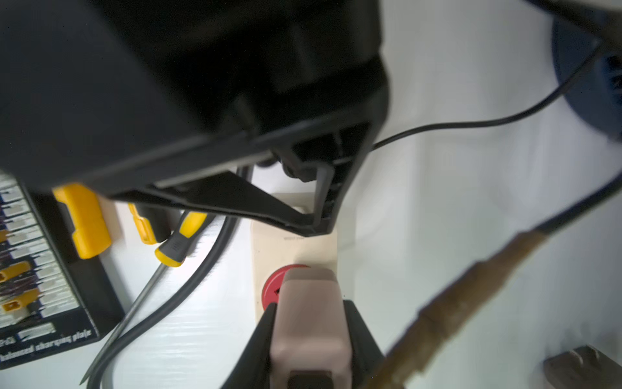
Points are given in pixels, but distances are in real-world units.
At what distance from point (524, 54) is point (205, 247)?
0.749 feet

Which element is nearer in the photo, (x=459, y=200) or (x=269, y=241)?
(x=269, y=241)

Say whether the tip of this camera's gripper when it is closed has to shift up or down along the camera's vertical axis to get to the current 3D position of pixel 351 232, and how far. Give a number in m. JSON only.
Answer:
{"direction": "up", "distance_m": 0.025}

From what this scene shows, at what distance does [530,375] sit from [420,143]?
21.1cm

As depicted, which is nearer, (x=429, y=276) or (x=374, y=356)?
(x=374, y=356)

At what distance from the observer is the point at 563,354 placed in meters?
0.178

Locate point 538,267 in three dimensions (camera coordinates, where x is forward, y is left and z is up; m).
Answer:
(0.162, -0.172, -0.053)

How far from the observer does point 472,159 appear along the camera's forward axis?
0.142m

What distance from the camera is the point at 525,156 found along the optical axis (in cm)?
14.4

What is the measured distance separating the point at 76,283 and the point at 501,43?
28.1 centimetres

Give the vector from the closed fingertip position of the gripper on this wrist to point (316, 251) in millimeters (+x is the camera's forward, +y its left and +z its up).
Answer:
(24, -4, 20)

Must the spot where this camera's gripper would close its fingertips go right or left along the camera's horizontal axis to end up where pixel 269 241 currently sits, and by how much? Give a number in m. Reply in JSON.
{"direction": "left", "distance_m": 0.021}

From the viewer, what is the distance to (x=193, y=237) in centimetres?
12.9

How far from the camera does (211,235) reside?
0.460ft

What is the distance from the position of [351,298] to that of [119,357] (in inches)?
6.62

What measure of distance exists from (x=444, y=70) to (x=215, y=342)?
0.225 metres

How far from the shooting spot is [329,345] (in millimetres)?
66

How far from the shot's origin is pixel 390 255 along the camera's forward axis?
0.151 m

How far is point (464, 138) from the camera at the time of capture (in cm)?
13.9

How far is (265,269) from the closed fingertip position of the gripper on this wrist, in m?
0.036

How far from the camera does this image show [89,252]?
123mm

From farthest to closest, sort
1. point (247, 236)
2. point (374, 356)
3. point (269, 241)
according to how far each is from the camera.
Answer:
point (247, 236)
point (269, 241)
point (374, 356)

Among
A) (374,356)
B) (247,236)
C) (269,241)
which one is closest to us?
(374,356)

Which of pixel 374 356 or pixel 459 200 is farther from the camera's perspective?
pixel 459 200

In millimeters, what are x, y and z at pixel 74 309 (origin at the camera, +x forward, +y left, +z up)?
(126, 136, -64)

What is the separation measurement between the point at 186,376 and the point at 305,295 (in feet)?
0.477

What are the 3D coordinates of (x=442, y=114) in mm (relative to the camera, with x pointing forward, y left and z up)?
(136, -84, 44)
